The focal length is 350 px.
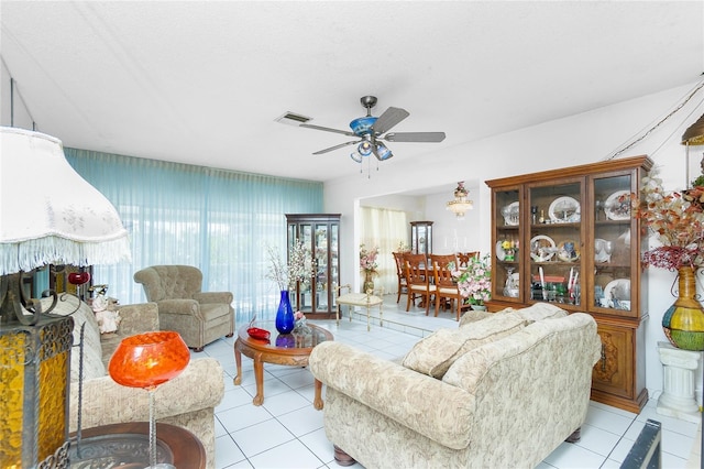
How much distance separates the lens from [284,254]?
20.0 ft

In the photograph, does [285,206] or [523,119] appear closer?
[523,119]

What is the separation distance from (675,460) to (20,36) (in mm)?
4554

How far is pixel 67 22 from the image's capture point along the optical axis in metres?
1.87

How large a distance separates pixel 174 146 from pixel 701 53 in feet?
16.0

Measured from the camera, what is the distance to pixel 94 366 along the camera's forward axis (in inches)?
72.1

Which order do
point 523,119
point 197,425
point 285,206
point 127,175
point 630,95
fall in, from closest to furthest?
point 197,425, point 630,95, point 523,119, point 127,175, point 285,206

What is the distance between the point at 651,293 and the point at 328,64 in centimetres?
314

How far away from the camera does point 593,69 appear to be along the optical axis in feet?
8.00

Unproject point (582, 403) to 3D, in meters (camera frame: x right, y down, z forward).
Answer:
(1.44, 1.06, 2.17)

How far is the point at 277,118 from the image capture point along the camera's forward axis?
330cm

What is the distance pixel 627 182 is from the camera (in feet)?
8.89

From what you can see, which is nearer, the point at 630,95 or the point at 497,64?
the point at 497,64

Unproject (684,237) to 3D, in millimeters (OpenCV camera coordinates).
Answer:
(2340, 19, 2436)

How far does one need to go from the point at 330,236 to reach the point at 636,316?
4.12m

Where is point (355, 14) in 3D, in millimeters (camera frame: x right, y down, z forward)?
(20, -1157, 1826)

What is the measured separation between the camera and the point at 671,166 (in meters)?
2.77

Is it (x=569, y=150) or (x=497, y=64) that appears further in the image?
(x=569, y=150)

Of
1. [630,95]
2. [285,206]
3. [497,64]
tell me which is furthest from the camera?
[285,206]

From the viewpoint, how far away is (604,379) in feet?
8.97

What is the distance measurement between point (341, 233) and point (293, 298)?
4.63 feet

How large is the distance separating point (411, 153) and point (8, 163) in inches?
167

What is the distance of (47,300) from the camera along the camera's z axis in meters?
2.18
